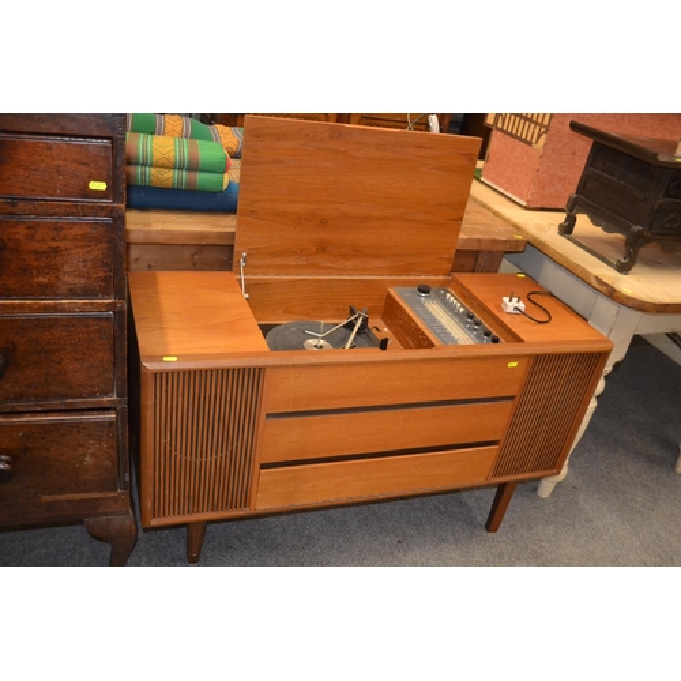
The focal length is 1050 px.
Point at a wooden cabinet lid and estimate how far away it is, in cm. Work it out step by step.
Pixel: (349, 198)
Edge pixels: (240, 200), (466, 198)
Apparent size = sqrt((466 - 240)^2 + (200 - 198)^2) = 226 px
Physical size: about 60.1 cm
Distance from the camera = focal length * physical size / apparent size = 1050 * 60.1 / 226 = 279.2 cm
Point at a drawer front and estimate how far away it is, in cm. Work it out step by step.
Pixel: (392, 383)
Edge pixels: (267, 391), (526, 372)
Apparent size = sqrt((526 - 267)^2 + (391 - 372)^2) = 260 px
Physical size: about 64.1 cm
Distance from the camera = focal length * physical size / apparent size = 1050 * 64.1 / 260 = 258.9 cm
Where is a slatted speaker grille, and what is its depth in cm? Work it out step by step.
Pixel: (204, 440)
Edge pixels: (189, 514), (218, 369)
Apparent size = sqrt((218 - 189)^2 + (514 - 369)^2) = 148 px
Physical size: about 35.4 cm
Distance from the camera = focal length * physical size / apparent size = 1050 * 35.4 / 148 = 251.1 cm
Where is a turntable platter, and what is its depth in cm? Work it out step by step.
Pixel: (312, 334)
Edge pixels: (266, 335), (375, 339)
Apparent size = sqrt((375 - 266)^2 + (339 - 335)^2) = 109 px
Physical size: about 28.7 cm
Distance from the camera = focal length * physical size / apparent size = 1050 * 28.7 / 109 = 276.5 cm
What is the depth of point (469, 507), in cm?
316.8
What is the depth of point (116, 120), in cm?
204.1
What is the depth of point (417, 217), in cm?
287.8
